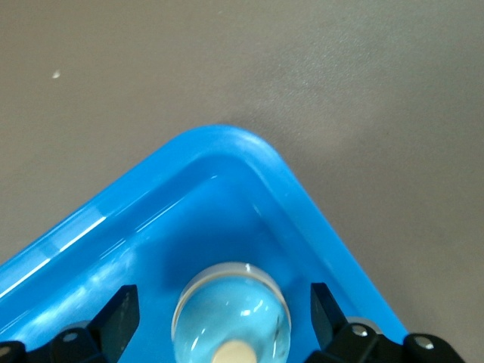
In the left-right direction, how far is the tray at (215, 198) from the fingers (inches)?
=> left: 0.2
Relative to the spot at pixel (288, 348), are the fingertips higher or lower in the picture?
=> higher
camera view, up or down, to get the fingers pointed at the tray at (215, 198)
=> up
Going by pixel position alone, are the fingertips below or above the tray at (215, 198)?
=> below
